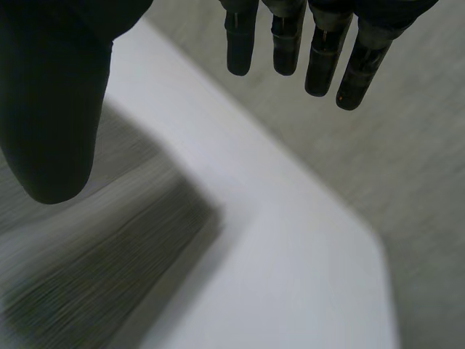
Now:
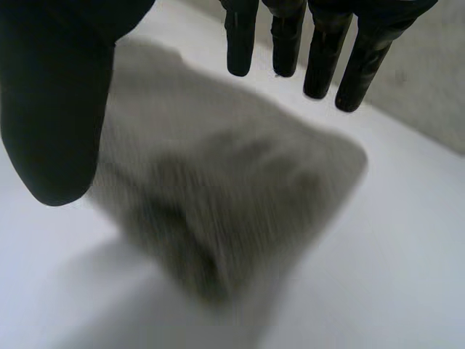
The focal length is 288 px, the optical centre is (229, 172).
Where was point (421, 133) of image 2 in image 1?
[266, 133]
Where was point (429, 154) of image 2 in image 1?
[263, 153]
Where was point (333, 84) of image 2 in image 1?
[198, 72]
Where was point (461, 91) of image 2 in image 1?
[298, 102]
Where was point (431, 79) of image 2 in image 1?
[278, 86]
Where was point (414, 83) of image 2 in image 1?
[265, 87]
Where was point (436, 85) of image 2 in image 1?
[281, 92]
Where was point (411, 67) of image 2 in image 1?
[265, 71]
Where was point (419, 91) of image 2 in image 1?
[269, 94]
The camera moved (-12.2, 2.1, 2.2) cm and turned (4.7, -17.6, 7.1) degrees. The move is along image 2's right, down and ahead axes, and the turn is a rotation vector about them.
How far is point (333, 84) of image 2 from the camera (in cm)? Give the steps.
Match in image 1: (198, 72)
Lens distortion: small
Corrected for the turn = (198, 72) rotated by (-4.7, 17.6, -7.1) degrees = (276, 96)
Shift in x = 276 - 333 = -57 px
Pixels from centre = 276 - 229 = 47 px
Depth = (focal length * move right - pixels from centre * move ahead) / shift = (288 * (-12.2) - 47 * 2.2) / (-57) = (-3513.6 - 103.4) / (-57) = -3617 / (-57) = 63.5 cm
